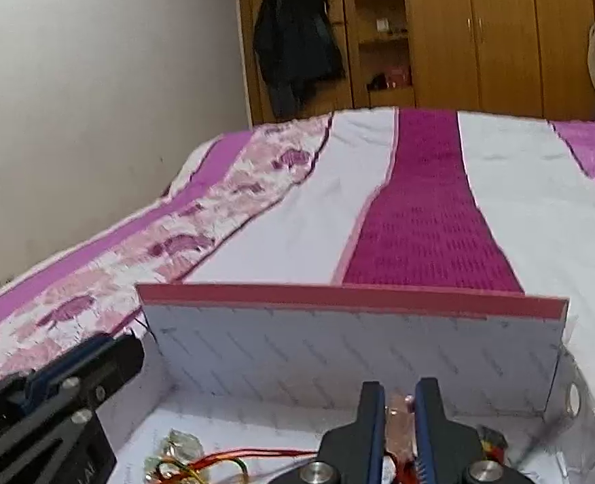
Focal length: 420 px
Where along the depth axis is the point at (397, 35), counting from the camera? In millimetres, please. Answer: about 2554mm
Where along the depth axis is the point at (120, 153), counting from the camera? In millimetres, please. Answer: about 2073mm
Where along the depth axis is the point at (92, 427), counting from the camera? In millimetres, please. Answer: about 104mm
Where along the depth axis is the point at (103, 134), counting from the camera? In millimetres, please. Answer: about 1949mm
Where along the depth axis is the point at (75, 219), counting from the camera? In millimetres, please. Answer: about 1796mm
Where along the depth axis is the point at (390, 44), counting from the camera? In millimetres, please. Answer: about 2740mm
